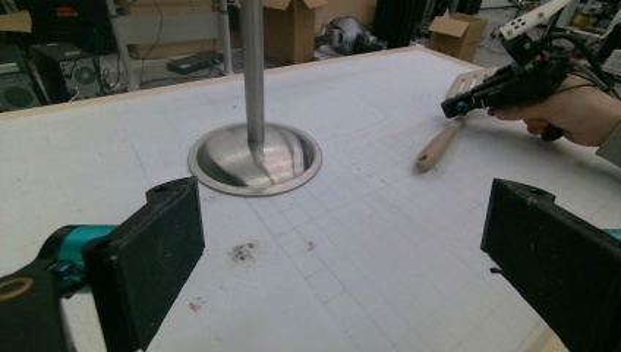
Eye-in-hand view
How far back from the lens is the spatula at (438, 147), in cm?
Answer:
37 cm
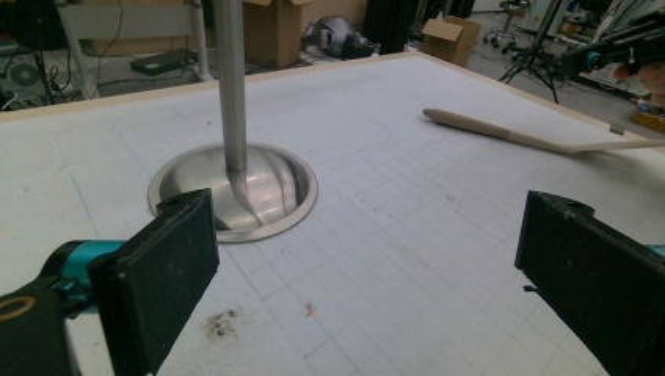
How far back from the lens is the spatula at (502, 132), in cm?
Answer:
46 cm
